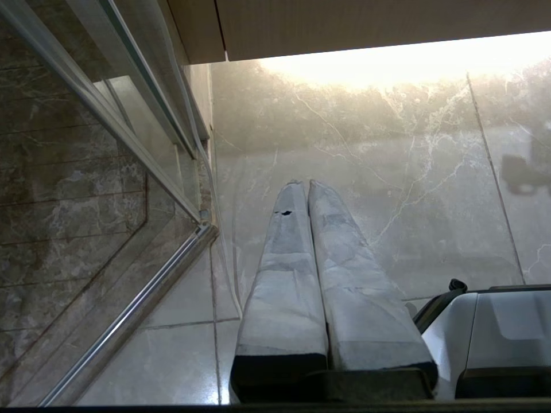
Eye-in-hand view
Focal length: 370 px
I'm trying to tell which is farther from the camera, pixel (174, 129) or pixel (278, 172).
pixel (278, 172)
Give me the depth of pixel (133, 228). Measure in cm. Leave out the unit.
65.5
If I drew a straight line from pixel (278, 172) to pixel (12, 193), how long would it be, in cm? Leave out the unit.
48.5
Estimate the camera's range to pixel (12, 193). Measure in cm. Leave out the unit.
66.9
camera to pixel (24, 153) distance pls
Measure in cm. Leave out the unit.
69.5
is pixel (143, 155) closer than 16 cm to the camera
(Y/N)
N
